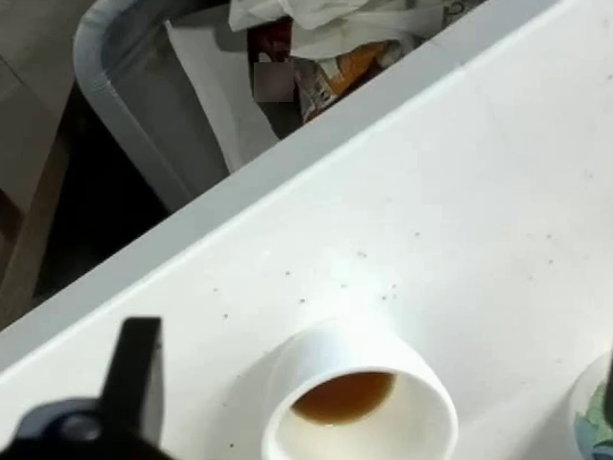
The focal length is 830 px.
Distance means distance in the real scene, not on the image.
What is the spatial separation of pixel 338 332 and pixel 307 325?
0.073ft

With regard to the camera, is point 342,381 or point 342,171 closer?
point 342,171

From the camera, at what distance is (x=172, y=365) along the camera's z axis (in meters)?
0.300

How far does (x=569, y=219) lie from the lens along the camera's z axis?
302 millimetres

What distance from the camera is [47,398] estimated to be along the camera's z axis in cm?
29.8

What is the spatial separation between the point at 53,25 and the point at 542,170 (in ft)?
2.935

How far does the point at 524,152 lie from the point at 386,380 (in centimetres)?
9.2

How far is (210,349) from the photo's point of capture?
30.0cm

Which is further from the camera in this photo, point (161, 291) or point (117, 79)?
point (117, 79)

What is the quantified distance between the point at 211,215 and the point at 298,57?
51.3cm

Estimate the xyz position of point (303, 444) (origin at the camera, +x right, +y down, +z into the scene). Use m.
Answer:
(-0.001, 0.077, 0.295)

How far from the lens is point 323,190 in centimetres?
28.2

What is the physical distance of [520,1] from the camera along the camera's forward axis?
0.285 m

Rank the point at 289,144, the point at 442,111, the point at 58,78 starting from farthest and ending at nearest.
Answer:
the point at 58,78
the point at 289,144
the point at 442,111

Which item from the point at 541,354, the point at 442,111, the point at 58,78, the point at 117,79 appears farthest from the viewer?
the point at 58,78

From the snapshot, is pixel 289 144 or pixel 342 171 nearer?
pixel 342 171

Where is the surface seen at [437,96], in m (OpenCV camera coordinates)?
(0.042, -0.043, 0.275)

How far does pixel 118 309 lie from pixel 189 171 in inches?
13.42

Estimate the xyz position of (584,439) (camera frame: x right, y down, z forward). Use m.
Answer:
(0.104, 0.080, 0.323)

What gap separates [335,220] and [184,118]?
0.376 meters

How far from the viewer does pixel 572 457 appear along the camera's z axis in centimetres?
35.0

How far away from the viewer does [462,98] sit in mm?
277

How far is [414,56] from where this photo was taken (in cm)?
30.0
